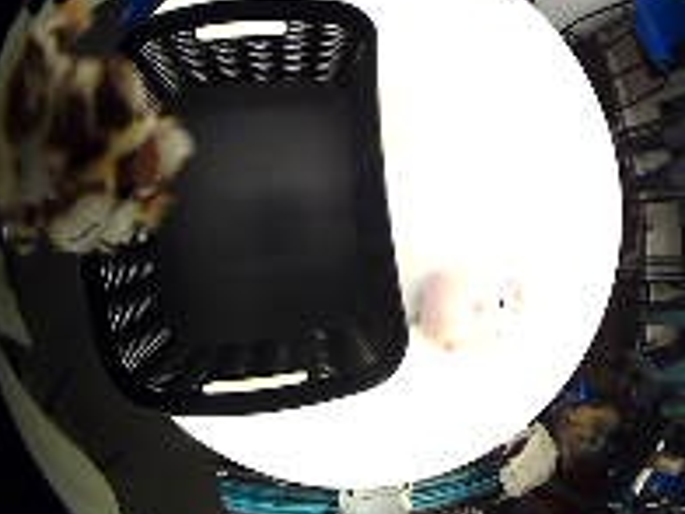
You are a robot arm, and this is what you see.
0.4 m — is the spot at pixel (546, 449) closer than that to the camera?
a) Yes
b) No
b)
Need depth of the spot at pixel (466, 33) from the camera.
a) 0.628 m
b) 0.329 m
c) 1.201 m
b)
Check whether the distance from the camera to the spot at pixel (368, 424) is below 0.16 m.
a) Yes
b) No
b)
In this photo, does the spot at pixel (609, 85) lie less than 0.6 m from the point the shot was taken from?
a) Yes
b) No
b)
